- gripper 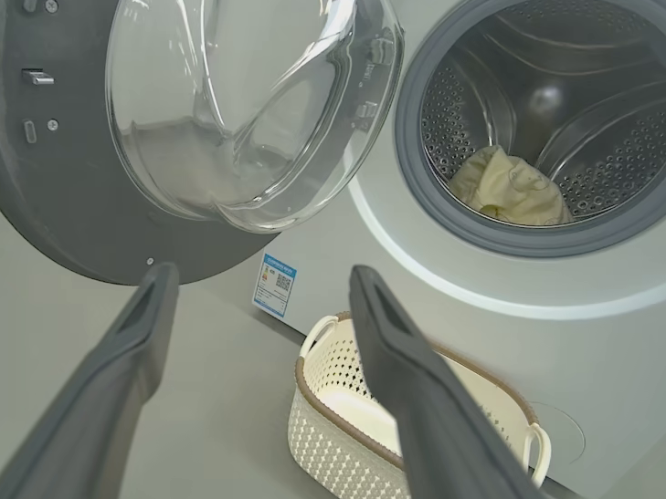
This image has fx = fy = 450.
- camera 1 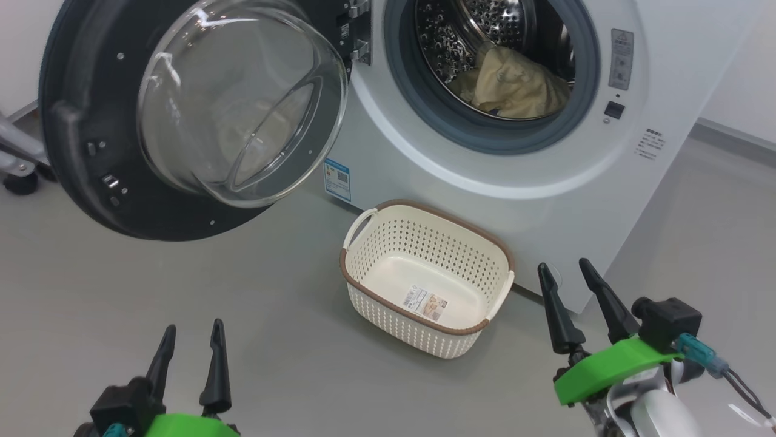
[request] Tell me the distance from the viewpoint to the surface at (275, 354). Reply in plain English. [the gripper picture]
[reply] Roughly 758 millimetres.
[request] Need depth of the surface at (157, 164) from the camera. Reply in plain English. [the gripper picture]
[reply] Looks like 320 millimetres.
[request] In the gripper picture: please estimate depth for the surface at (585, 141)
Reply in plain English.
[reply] Depth: 750 millimetres.
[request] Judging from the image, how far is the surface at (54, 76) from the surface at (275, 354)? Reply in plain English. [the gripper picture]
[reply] Approximately 592 millimetres.
